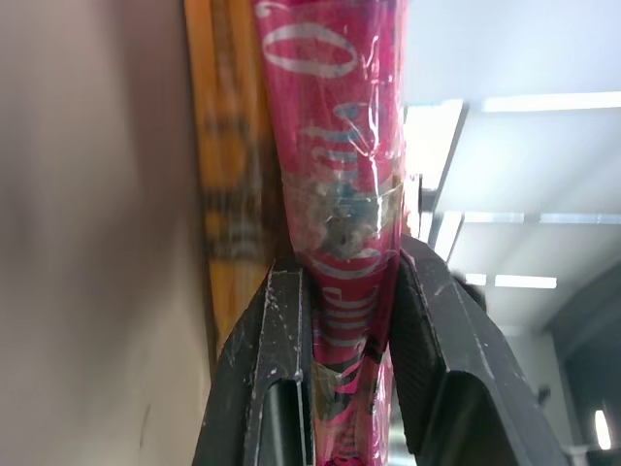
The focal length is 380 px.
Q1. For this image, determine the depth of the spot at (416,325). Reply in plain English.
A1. Maybe 2.7 inches.

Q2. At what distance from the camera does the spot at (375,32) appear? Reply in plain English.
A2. 2.4 inches or so.

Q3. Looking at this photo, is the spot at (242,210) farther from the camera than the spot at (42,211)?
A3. yes

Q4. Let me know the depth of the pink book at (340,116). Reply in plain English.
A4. About 2.5 inches.

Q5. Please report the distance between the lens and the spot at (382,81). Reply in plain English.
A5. 2.5 inches.

